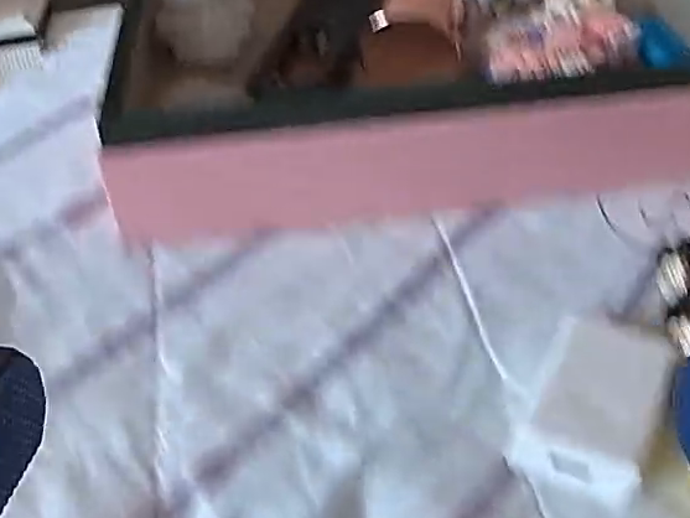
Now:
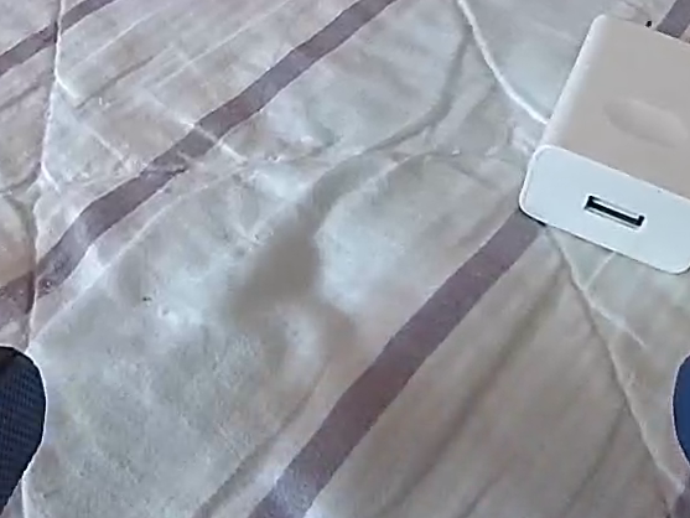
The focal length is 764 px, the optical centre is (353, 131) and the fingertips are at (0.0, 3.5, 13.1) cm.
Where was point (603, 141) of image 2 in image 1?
[564, 423]
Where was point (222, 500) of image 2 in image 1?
out of view
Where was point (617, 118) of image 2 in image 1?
[576, 404]
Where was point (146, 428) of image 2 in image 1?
out of view
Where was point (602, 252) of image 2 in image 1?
[562, 493]
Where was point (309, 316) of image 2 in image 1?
out of view
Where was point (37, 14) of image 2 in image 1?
[138, 299]
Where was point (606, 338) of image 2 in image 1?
out of view
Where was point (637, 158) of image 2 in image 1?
[588, 434]
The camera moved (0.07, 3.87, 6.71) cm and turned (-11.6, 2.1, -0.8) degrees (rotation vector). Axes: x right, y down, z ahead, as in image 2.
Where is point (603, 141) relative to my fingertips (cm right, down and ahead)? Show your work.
In image 1: (564, 423)
Lens distortion: too large to triangulate
Estimated depth ≈ 14.5 cm
Right of the camera ≈ 4.9 cm
Down from the camera ≈ 0.2 cm
From the fingertips = (right, down, depth) - fingertips = (4.9, 0.2, 14.5) - (0.0, 3.5, 13.1) = (4.9, -3.3, 1.4) cm
Between the fingers? no
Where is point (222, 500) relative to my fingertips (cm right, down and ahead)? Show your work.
In image 1: out of view, so can't triangulate
Estimated depth ≈ 11.4 cm
Right of the camera ≈ -2.2 cm
Down from the camera ≈ 6.1 cm
From the fingertips = (right, down, depth) - fingertips = (-2.2, 6.1, 11.4) - (0.0, 3.5, 13.1) = (-2.2, 2.6, -1.7) cm
Between the fingers? no
